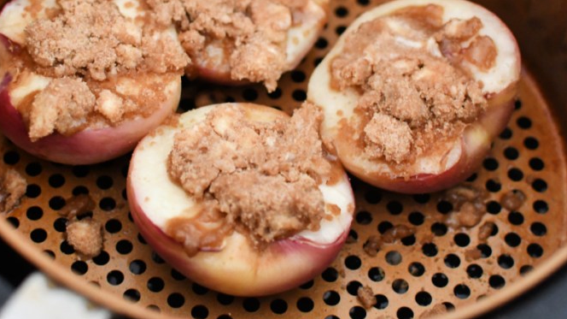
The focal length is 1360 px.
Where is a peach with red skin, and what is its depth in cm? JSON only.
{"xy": [236, 248], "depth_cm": 42.1}
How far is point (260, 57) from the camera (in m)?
0.468
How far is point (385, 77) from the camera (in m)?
0.459
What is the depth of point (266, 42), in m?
0.472
